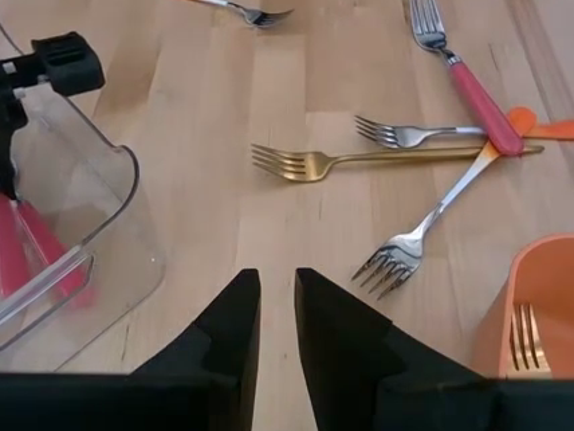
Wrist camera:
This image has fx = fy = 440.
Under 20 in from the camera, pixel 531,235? yes
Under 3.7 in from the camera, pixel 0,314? no
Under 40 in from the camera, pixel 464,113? yes
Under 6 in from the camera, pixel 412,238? no
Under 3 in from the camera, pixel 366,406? yes
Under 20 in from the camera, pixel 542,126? yes
